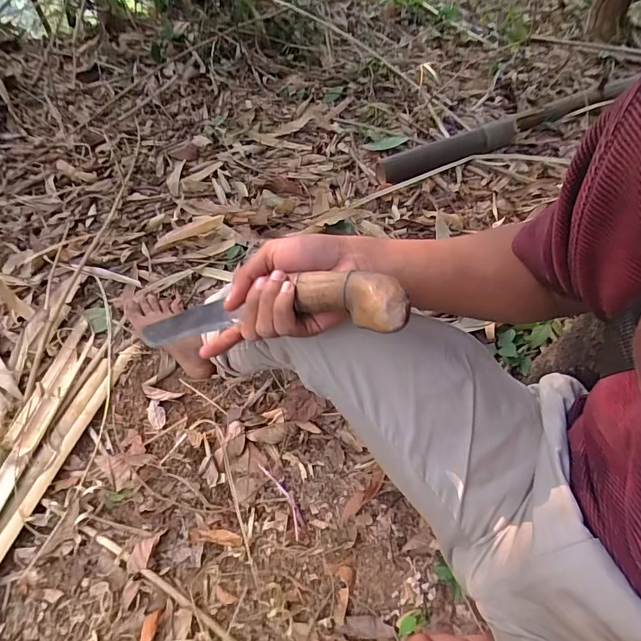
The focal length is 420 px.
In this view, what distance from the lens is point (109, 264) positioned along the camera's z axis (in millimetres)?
936

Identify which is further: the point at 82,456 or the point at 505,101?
the point at 505,101

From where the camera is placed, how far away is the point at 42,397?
0.691 m

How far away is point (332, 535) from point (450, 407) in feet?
1.012

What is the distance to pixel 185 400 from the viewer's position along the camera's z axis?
2.396ft

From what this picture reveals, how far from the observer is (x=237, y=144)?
127.5 centimetres

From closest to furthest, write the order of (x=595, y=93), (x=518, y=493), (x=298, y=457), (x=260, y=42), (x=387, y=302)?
(x=387, y=302)
(x=518, y=493)
(x=298, y=457)
(x=595, y=93)
(x=260, y=42)

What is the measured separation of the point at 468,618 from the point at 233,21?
186.8 cm

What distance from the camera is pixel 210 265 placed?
3.091 feet

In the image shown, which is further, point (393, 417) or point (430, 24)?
point (430, 24)

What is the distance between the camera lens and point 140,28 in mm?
1566

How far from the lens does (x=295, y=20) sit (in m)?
1.669

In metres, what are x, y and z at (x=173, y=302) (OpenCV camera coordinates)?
(-0.308, -0.039, 0.875)

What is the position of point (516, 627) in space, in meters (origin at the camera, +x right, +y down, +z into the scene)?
(0.173, 0.270, 0.367)

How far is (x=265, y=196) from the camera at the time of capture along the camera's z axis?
1066 millimetres

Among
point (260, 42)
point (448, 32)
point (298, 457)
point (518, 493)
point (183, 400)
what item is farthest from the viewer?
point (448, 32)

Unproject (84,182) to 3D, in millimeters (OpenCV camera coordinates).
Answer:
(-671, -393, 1185)

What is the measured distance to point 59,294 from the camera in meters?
0.864

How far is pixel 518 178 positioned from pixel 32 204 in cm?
130.9

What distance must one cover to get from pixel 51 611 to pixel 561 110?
170.9 centimetres

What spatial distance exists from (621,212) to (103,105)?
65.82 inches

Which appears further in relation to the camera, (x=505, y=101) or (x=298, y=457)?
(x=505, y=101)

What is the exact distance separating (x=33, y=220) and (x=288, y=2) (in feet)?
4.441
